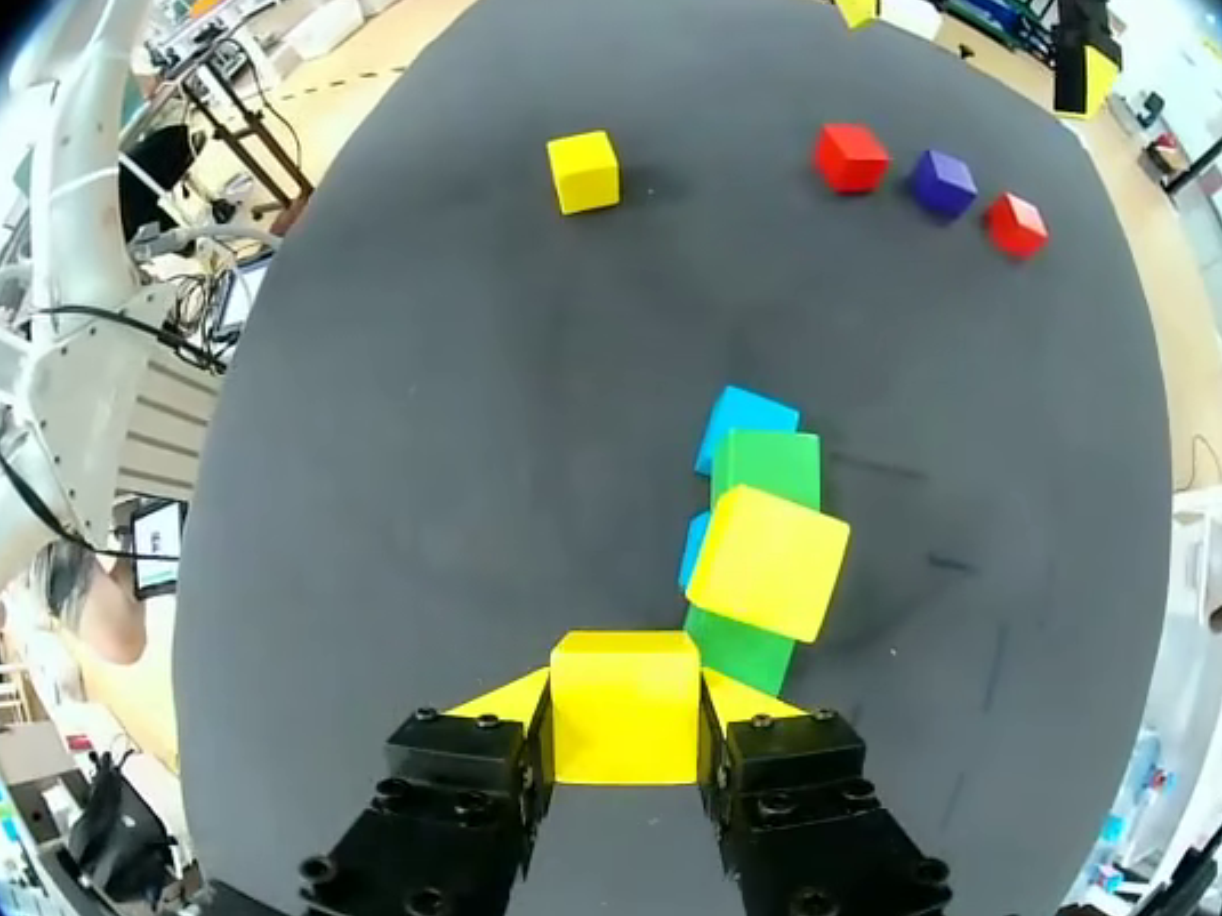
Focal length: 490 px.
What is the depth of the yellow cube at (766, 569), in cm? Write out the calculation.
Actual size ≈ 2.9 cm
Endpoints: (749, 622), (790, 500)
Size in the image = sqrt((790 - 749)^2 + (622 - 500)^2) = 129 px
Depth = focal length * actual size / size in the image = 490 * 2.9 / 129 = 11.0 cm
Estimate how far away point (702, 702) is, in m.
0.095
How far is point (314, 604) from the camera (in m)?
0.192
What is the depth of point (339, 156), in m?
0.227
